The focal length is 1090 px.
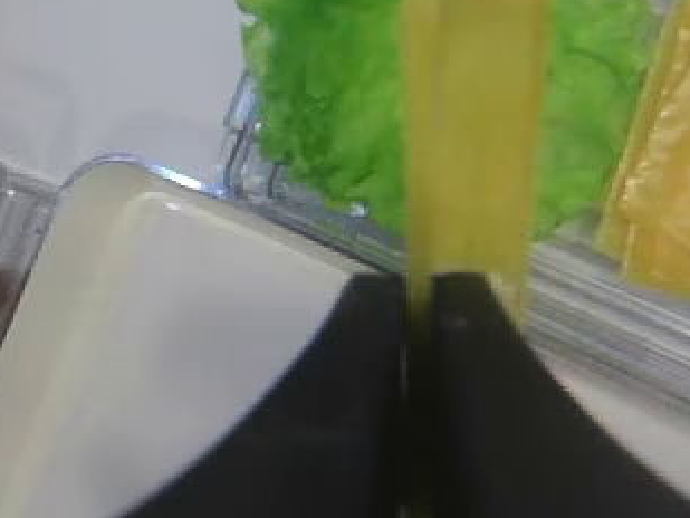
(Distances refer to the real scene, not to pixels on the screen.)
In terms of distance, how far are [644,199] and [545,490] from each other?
0.792 ft

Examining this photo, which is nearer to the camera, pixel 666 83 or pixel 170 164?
pixel 666 83

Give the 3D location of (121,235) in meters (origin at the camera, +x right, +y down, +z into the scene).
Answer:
(-0.087, -0.010, 0.436)

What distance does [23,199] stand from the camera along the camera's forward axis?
1.487ft

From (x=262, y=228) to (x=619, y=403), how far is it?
0.144 meters

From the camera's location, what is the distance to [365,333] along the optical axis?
0.334 feet

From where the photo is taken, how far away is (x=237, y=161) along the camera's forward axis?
329 millimetres

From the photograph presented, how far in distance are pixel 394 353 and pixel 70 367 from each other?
1.184ft

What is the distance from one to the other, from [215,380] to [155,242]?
0.199ft

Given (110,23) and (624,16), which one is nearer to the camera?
(624,16)

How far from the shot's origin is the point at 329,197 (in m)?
0.341

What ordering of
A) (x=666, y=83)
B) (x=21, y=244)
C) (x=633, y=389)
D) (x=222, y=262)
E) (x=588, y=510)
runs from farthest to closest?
(x=21, y=244) → (x=222, y=262) → (x=633, y=389) → (x=666, y=83) → (x=588, y=510)

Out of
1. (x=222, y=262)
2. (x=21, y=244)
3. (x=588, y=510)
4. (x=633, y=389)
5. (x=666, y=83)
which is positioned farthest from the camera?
(x=21, y=244)

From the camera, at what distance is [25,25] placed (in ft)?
1.568

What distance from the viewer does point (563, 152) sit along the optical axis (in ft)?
1.063

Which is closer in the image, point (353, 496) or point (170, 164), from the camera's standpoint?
point (353, 496)

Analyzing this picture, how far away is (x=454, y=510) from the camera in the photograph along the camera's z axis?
0.093m

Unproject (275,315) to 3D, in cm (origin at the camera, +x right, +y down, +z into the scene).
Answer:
(-2.5, 2.0, 40.1)

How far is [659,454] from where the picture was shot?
0.333 metres

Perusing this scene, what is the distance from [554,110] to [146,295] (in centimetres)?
18.3

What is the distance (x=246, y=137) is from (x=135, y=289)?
0.126m

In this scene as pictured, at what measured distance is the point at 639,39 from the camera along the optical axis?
0.317 meters

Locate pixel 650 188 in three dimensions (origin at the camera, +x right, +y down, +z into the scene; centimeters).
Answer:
(8.6, -2.0, 30.3)
